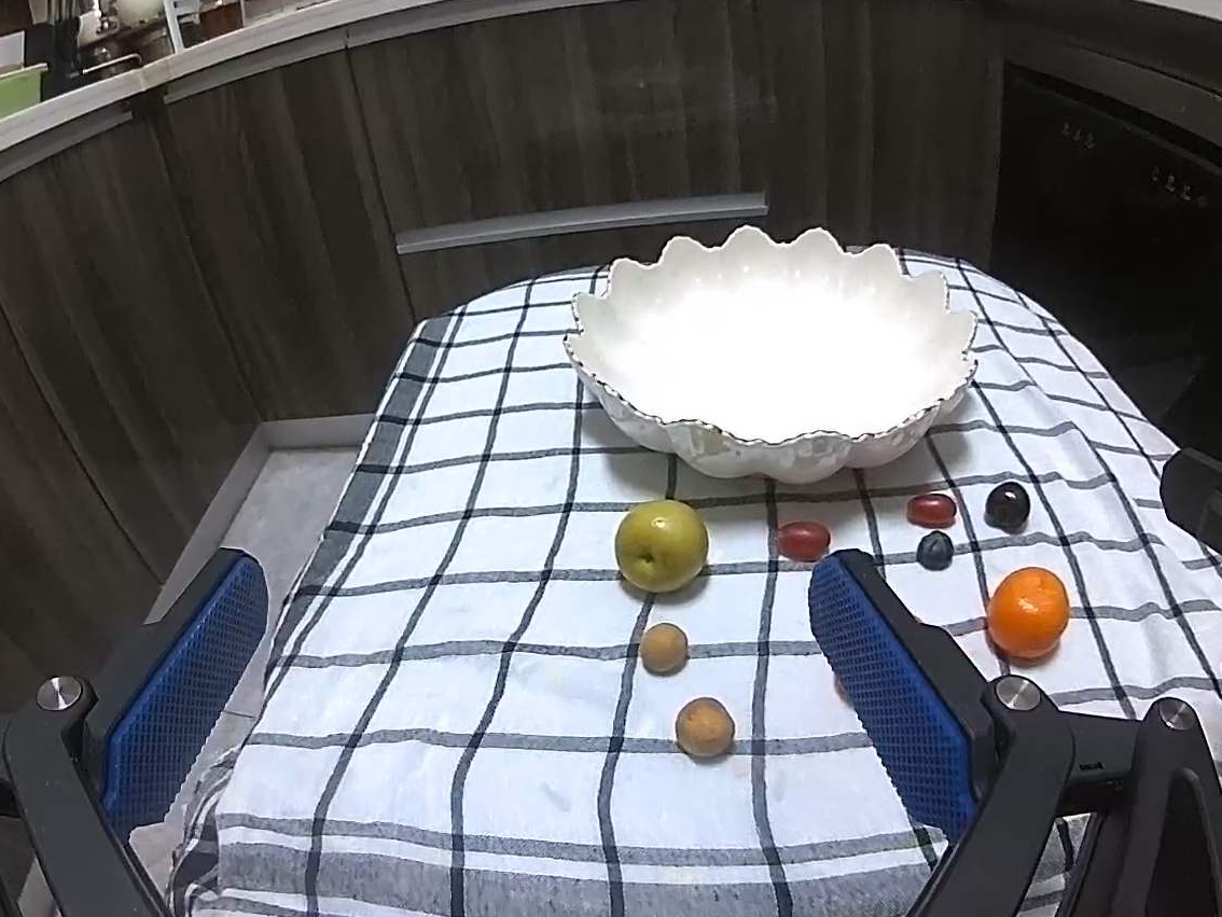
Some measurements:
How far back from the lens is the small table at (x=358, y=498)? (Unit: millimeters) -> about 418 mm
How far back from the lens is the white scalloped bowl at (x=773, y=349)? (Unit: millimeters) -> about 493 mm
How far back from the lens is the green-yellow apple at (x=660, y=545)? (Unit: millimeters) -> about 309 mm
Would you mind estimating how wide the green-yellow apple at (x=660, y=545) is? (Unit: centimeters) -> about 4.7 cm
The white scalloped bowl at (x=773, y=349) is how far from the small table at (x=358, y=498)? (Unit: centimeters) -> about 32.6 cm
